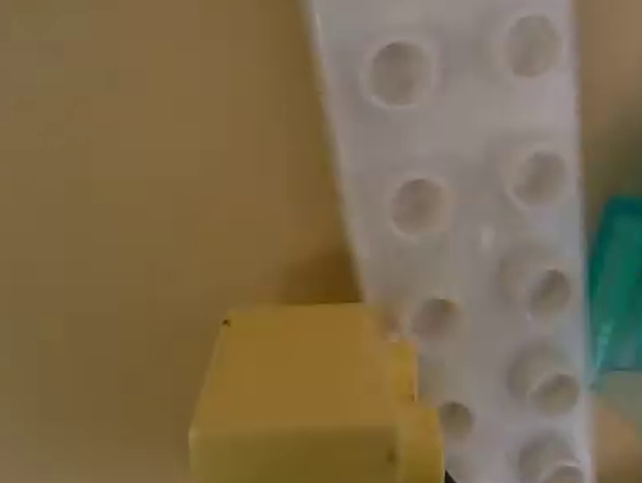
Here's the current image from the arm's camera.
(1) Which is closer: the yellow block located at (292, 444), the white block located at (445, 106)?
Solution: yellow block
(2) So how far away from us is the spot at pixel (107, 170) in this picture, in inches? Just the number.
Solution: 3.5
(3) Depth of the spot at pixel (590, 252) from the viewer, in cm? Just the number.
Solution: 10.3
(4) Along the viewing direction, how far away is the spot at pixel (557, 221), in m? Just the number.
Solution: 0.092
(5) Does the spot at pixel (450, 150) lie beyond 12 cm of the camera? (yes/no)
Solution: no
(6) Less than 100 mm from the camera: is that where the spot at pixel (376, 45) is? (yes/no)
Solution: yes
